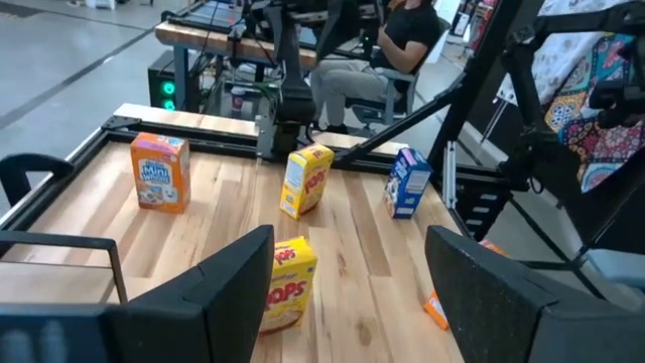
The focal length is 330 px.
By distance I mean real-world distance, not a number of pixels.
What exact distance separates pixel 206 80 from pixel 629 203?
306.5 centimetres

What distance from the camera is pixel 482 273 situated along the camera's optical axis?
7.4 cm

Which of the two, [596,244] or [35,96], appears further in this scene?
[35,96]

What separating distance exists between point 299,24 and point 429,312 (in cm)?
45.3

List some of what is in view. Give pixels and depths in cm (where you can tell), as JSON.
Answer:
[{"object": "yellow box", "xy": [287, 282], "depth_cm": 36.5}, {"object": "person", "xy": [404, 40]}]

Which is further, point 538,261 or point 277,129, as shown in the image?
point 538,261

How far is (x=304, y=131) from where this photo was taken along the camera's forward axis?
2.590 ft

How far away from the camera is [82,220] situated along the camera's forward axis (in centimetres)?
49.3

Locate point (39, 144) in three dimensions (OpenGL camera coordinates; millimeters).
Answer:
(-1753, 243, -1988)

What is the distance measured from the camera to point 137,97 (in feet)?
8.975

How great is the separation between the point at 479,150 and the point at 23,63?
14.241ft

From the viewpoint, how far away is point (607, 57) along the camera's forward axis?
2316mm

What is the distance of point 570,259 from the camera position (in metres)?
2.206

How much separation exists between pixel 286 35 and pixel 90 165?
445 mm

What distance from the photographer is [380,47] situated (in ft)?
6.284

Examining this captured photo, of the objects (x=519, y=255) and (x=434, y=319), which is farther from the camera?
(x=519, y=255)

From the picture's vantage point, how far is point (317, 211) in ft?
2.067

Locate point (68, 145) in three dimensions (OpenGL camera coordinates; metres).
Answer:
(-1.617, 0.243, -2.036)
